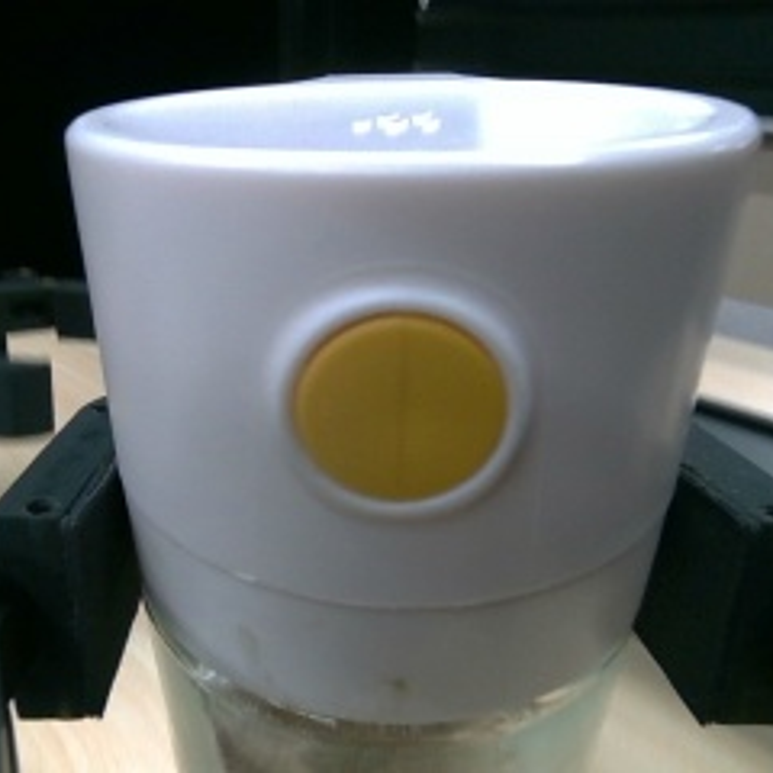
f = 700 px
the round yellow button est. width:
1.6 cm
